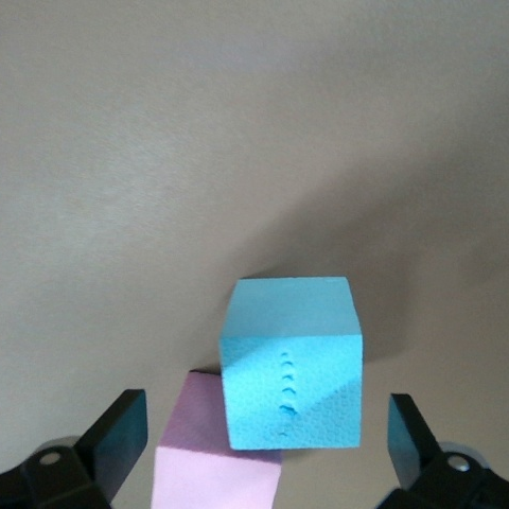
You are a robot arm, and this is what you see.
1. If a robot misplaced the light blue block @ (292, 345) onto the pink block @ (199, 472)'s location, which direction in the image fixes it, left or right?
right
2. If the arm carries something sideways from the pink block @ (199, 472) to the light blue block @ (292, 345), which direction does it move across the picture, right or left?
right
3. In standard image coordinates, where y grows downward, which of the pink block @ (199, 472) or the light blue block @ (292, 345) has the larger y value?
the pink block
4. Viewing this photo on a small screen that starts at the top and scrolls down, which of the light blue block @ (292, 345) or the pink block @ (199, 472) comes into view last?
the pink block
